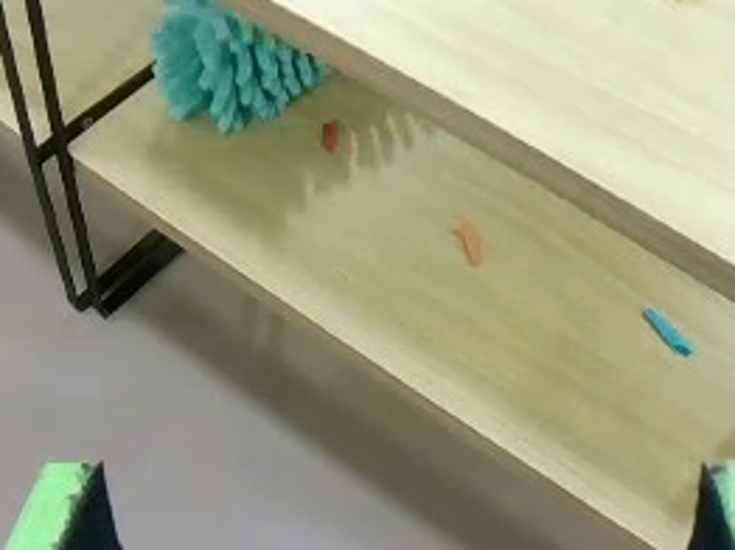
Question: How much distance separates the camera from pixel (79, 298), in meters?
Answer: 0.661 meters

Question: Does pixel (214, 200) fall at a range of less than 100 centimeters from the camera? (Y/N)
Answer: Y

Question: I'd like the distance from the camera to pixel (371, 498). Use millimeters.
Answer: 606 millimeters

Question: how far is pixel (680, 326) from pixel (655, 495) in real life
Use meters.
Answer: 0.097 meters

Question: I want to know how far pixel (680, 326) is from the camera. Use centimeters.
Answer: 50.1 centimeters

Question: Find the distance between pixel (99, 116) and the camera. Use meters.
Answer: 0.558 meters

